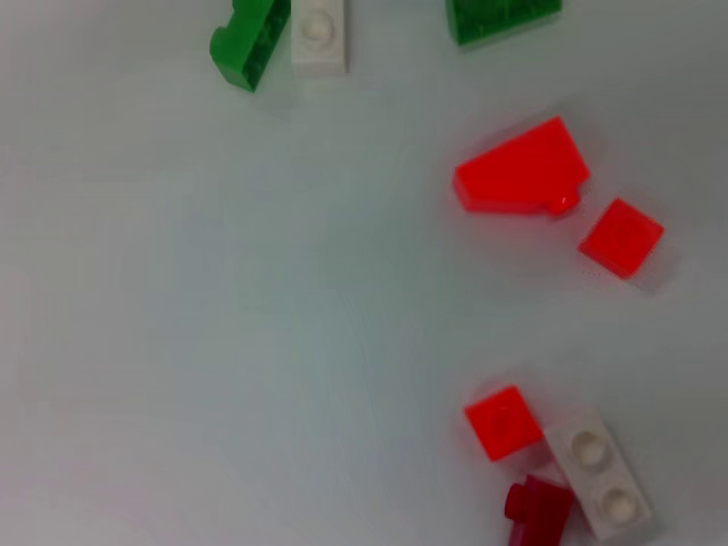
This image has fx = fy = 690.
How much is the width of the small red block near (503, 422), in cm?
1.6
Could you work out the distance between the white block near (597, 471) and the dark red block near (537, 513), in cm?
2.0
